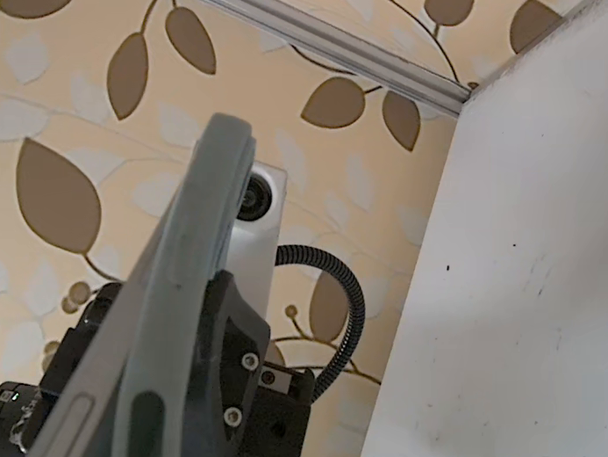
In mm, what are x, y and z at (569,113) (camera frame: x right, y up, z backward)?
(238, 94, -528)

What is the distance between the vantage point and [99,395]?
0.308 ft

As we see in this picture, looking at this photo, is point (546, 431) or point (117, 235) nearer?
point (546, 431)

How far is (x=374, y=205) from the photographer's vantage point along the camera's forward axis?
86.6 cm

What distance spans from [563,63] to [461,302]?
0.239m

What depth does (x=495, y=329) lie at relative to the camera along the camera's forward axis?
20.47 inches

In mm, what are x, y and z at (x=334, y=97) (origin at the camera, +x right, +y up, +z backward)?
(48, 179, -879)

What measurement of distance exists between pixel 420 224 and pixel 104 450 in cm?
81.6

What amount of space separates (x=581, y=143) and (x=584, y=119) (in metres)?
0.024

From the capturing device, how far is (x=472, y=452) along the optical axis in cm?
48.3

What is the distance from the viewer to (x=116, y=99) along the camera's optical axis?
2.693ft

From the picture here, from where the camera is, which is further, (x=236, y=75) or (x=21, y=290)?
(x=236, y=75)

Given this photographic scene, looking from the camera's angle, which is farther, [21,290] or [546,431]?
[21,290]

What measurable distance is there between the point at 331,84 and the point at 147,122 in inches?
10.55

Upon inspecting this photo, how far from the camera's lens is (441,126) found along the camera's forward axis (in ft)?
2.962

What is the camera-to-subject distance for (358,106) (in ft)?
2.899

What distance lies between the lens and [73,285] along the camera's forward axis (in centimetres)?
77.8

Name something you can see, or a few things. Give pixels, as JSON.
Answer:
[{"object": "phone case", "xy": [191, 226]}]
